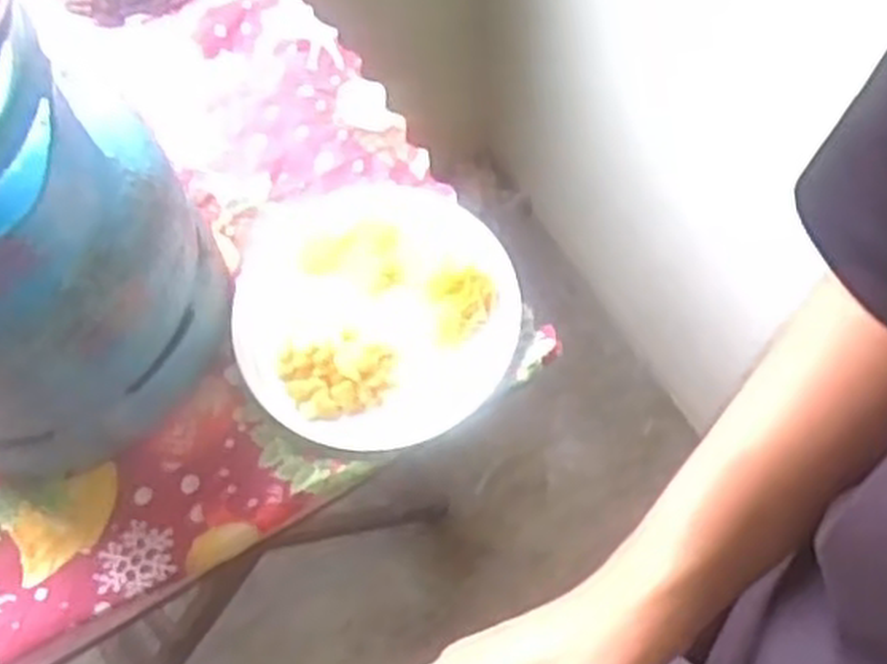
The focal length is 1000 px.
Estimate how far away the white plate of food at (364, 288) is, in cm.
74.0
